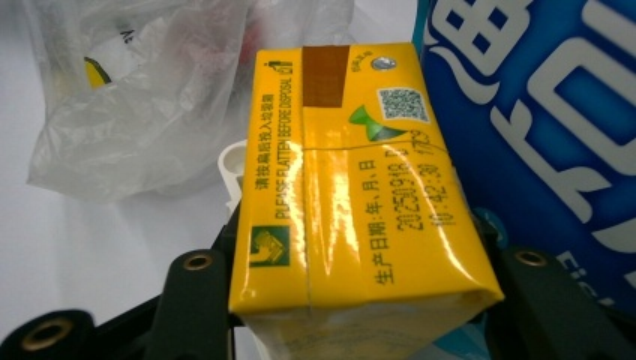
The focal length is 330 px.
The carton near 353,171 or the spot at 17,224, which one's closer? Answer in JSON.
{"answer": "carton near 353,171"}

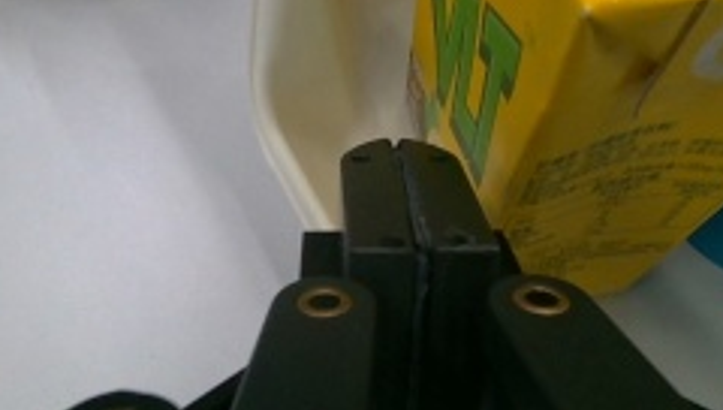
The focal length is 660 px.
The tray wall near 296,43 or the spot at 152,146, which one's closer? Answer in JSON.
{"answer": "tray wall near 296,43"}

